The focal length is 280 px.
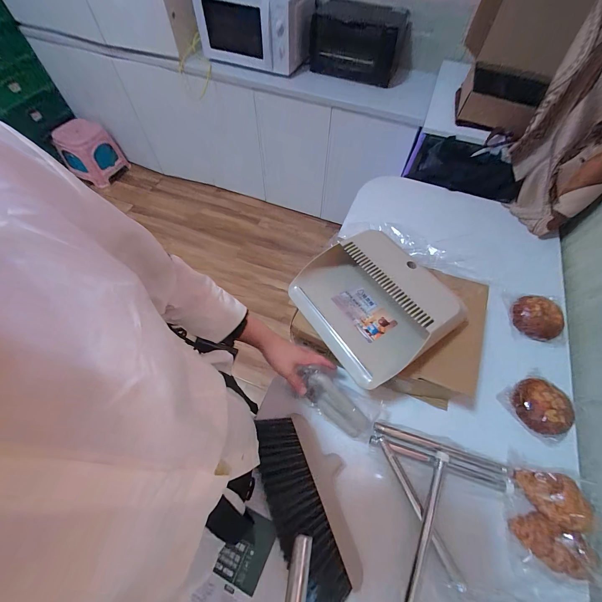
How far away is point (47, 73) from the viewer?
1437 millimetres

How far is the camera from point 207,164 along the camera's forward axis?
169.9cm

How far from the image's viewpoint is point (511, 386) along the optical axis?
0.574 metres

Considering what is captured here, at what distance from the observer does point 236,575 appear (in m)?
0.438

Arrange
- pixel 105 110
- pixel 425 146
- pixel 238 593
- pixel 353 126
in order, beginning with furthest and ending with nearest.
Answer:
pixel 105 110 > pixel 353 126 > pixel 425 146 > pixel 238 593

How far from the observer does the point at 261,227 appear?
1.694 meters

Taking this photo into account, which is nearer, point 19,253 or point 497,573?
point 19,253

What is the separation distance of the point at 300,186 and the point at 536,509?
1664 millimetres

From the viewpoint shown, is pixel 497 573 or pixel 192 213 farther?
pixel 192 213

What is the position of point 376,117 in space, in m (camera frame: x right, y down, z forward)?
(0.311, -0.761, 1.152)

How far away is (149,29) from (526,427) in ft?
6.159

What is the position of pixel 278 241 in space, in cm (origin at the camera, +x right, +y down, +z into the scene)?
(-13.1, -34.8, 162.6)

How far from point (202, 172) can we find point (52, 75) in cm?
81.6

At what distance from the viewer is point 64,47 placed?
134.3 centimetres

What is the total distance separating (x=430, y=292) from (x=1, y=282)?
539 mm

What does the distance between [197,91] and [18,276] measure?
1605 mm

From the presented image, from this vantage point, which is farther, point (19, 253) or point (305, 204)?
point (305, 204)

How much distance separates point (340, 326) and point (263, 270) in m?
1.081

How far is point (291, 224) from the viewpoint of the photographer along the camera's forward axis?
172.6cm

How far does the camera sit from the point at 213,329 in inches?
17.06

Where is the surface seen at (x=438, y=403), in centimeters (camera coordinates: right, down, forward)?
(27.8, 20.8, 56.4)

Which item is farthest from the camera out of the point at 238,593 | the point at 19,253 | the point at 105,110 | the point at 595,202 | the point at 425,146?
the point at 105,110

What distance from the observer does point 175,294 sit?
39.8 centimetres
